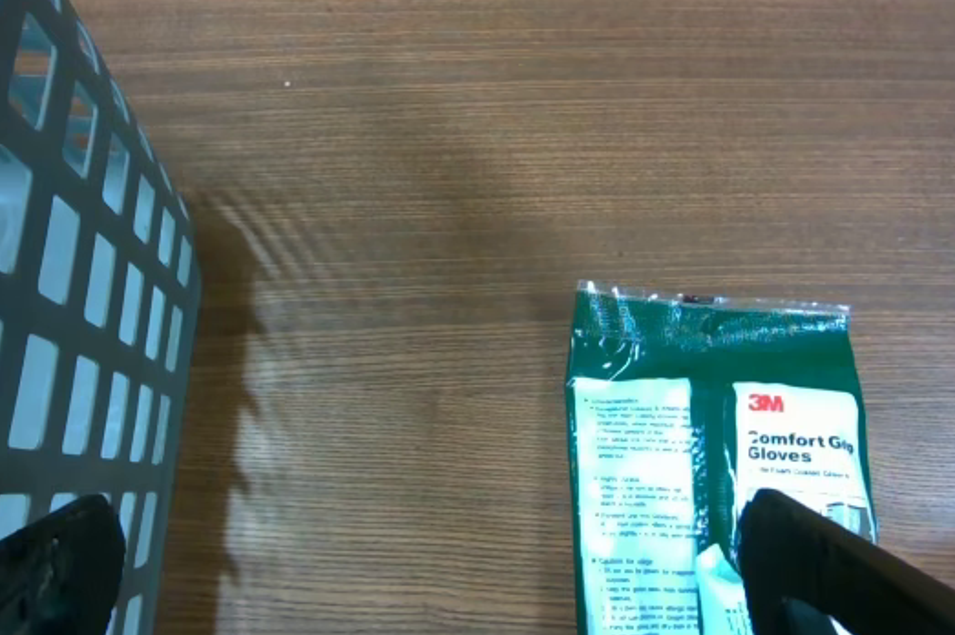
Vertically, in the gripper's view, how far is the dark grid-walled basket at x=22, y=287 from the jaws' center line, in mm?
Answer: up by 18 mm
Tell me the gap between the fingertips and the packet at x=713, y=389.
A. 570 mm
B. 351 mm
C. 217 mm
Answer: C
If the gripper were to line up with the dark grid-walled basket, would it shift left or right?
A. right
B. left
Answer: B
